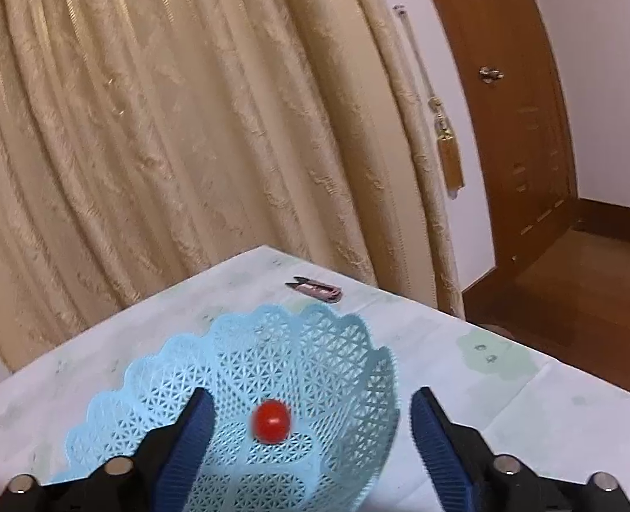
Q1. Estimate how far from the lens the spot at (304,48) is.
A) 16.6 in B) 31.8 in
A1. B

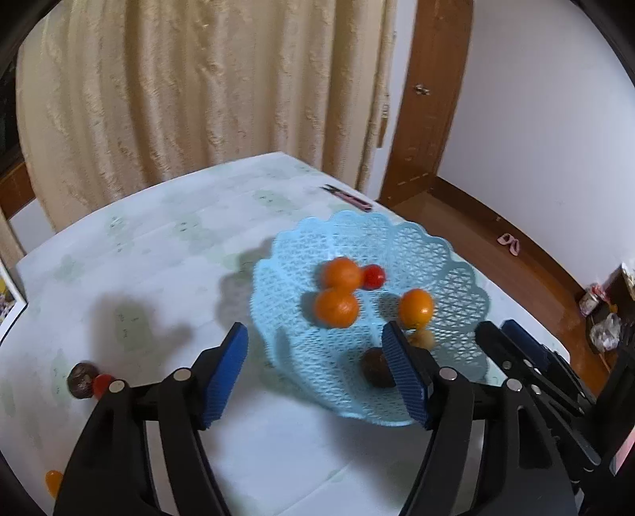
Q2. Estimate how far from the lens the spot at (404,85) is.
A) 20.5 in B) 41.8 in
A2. B

